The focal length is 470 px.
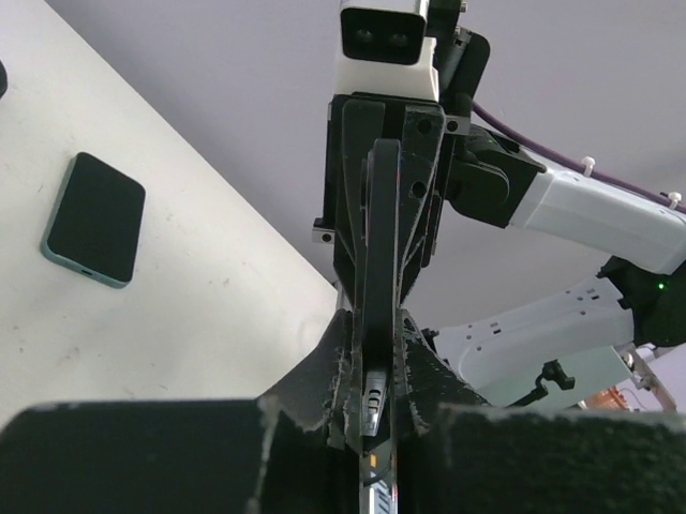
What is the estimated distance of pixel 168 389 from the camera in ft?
1.246

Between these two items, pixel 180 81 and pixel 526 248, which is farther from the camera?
pixel 526 248

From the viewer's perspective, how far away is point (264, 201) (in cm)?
75.4

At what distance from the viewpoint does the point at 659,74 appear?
0.604 metres

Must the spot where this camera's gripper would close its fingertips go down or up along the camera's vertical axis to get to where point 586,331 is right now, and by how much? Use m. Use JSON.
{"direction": "down", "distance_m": 0.053}

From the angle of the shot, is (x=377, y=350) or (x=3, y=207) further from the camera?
(x=3, y=207)

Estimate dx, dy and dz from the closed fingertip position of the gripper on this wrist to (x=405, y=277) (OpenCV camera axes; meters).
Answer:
(0.022, -0.009, 0.095)

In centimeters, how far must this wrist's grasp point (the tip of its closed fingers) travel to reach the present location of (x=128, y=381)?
27.7

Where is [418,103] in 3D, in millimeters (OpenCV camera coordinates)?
(39, -79, 238)

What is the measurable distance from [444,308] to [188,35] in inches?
23.10

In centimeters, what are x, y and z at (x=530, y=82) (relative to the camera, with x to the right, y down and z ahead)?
(26.3, -24.4, 63.2)

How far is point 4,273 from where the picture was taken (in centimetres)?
33.5

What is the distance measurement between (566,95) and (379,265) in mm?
654

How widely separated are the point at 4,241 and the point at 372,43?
29.6 centimetres

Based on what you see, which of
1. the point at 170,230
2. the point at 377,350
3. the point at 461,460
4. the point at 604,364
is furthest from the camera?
the point at 604,364

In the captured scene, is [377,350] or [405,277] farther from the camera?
[405,277]

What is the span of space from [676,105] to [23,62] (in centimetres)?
80.1

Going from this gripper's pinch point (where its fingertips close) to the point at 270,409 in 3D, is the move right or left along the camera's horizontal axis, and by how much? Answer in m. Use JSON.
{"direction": "left", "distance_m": 0.017}

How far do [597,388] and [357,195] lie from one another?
0.942m

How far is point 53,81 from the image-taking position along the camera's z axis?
0.506 m

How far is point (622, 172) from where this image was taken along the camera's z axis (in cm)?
66.6

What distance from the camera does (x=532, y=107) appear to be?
2.112 feet

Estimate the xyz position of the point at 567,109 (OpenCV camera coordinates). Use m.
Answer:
(0.322, -0.211, 0.640)

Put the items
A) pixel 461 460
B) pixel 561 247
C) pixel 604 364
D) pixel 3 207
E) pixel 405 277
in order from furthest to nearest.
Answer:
pixel 604 364 > pixel 561 247 > pixel 3 207 > pixel 405 277 > pixel 461 460

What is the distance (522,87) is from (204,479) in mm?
704

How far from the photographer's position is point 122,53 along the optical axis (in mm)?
673

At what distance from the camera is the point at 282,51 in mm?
660
